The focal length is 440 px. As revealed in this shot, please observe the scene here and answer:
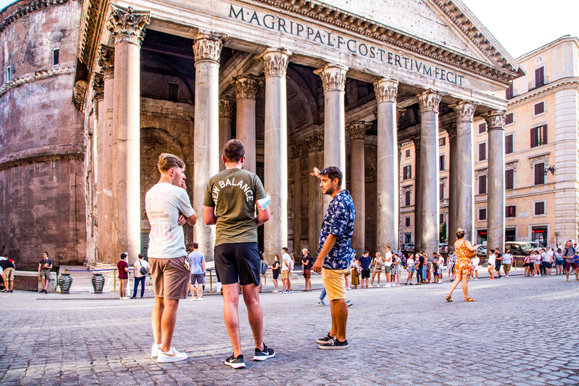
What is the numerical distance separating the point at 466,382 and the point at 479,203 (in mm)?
46554

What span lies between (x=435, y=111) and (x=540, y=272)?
38.1 feet

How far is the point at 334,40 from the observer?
21.7 metres

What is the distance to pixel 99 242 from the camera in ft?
70.6

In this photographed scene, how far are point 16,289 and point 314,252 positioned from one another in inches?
685

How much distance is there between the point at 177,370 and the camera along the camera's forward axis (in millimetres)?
3986

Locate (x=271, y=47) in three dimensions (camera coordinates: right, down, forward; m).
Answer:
(-0.78, -6.46, 19.52)

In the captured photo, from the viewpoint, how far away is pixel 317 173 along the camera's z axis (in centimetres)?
555

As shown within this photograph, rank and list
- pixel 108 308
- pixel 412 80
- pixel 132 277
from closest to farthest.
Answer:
pixel 108 308
pixel 132 277
pixel 412 80

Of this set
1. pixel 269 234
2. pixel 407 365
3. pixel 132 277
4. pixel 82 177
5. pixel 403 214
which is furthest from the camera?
pixel 403 214

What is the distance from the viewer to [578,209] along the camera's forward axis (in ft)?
124

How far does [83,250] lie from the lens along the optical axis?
104ft

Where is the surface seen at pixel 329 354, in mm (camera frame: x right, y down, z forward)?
(413, 1655, 4508)

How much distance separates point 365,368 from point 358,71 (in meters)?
20.4

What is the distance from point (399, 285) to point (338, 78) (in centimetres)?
1019

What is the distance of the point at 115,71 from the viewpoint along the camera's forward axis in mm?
16578

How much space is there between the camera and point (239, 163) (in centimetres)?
466

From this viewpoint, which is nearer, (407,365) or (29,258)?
(407,365)

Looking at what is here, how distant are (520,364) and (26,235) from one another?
36.3m

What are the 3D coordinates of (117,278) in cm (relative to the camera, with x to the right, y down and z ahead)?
(-660, 328, 1688)

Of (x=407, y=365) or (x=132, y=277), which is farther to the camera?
(x=132, y=277)

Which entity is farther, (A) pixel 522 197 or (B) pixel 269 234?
(A) pixel 522 197

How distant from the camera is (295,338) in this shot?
18.2 ft
